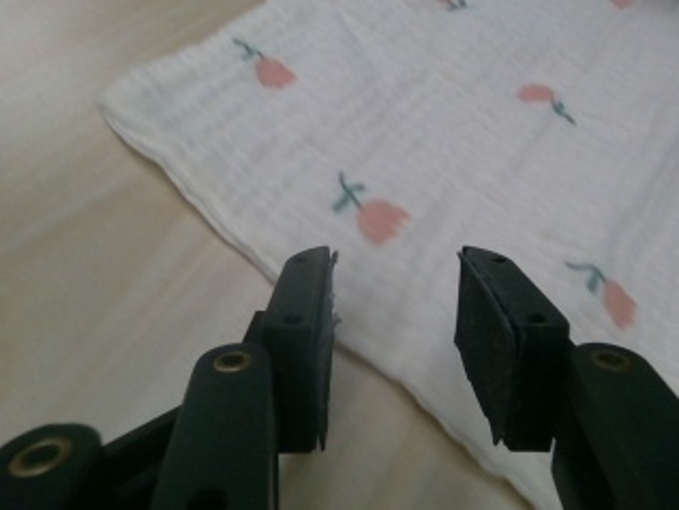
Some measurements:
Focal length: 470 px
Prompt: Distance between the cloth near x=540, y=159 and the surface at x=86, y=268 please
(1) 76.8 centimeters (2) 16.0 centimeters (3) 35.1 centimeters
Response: 2

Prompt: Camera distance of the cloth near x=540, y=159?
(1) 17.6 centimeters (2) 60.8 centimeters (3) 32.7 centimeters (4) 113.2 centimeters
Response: 1

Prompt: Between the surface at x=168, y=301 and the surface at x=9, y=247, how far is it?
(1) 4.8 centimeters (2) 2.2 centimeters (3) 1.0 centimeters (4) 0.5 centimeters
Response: 1

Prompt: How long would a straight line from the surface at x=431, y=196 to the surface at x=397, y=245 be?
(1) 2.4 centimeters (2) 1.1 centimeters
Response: 1

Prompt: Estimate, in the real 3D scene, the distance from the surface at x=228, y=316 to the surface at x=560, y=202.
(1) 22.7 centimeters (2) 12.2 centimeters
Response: 2

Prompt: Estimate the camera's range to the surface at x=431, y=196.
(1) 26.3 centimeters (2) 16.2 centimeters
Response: 2

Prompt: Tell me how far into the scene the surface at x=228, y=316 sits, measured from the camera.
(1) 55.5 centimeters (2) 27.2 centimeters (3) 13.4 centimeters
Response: 3

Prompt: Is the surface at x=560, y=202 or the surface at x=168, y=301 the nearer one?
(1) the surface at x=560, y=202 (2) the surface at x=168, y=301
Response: 2

